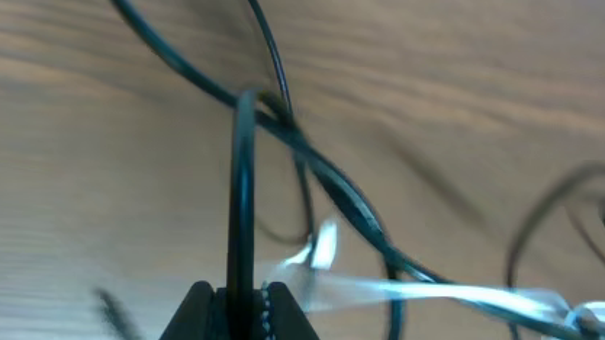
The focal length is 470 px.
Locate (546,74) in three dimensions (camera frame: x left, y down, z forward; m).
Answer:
(-0.193, -0.077, 0.398)

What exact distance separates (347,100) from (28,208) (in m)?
0.219

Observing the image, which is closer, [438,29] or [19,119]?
[19,119]

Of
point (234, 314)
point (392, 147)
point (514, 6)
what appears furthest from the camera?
point (514, 6)

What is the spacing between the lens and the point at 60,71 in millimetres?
275

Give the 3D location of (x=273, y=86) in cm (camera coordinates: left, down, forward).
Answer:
(2.0, -5.7, 32.1)

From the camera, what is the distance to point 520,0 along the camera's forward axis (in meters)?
0.404

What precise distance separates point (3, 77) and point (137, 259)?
0.138 meters

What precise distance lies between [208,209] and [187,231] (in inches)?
0.72

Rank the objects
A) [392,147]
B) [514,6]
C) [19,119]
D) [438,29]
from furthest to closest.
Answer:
[514,6]
[438,29]
[392,147]
[19,119]

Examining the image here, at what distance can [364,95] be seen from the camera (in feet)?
1.124

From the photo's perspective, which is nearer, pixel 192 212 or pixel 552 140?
pixel 192 212

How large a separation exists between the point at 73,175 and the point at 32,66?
0.073 meters

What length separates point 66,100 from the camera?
27.4 centimetres

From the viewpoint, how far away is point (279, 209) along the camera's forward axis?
0.309 m

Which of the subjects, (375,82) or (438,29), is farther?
(438,29)

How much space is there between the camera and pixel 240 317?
0.086 meters

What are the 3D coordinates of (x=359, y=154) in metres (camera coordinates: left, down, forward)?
(-0.038, -0.011, 0.334)

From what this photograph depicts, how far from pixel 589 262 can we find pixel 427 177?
0.471 feet

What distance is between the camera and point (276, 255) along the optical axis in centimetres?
30.4

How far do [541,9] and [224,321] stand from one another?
1.378 ft

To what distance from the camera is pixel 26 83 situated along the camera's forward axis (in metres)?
0.268

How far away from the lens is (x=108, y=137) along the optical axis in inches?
11.00
